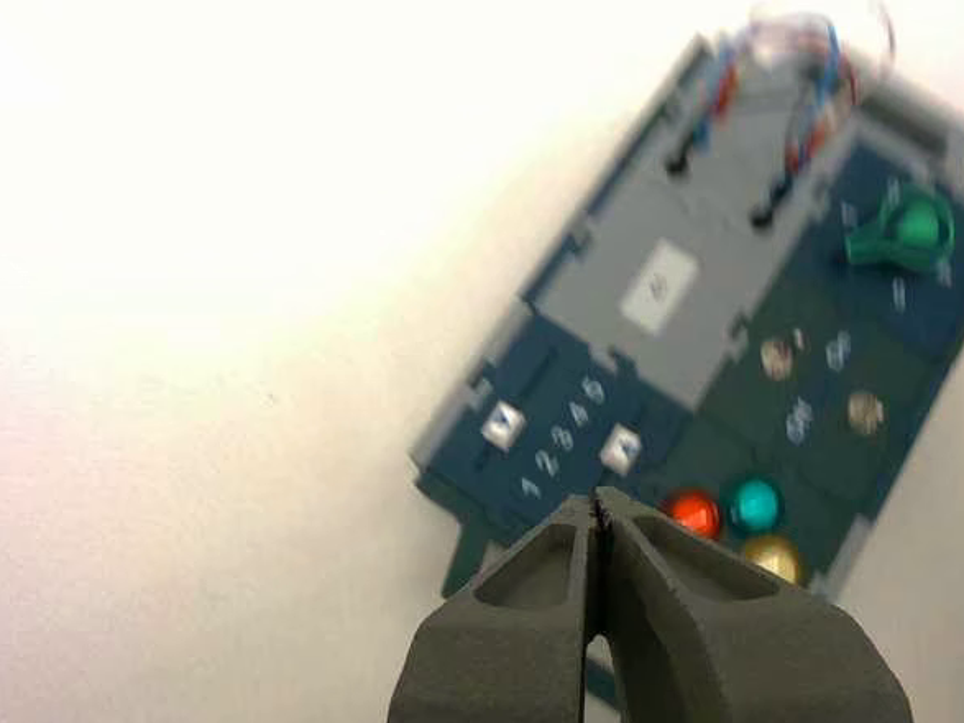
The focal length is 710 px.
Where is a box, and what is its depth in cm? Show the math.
Position in the image: (723, 329)
Edges: (552, 250), (891, 487)
Size in the image = √((891 - 552)² + (487 - 250)²) = 414 px
True size ≈ 22.1 cm
Distance = focal length × true size / size in the image = 710 × 22.1 / 414 = 37.9 cm
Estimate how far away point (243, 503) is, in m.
0.427
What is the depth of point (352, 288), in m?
0.464
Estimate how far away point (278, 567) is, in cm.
42.0
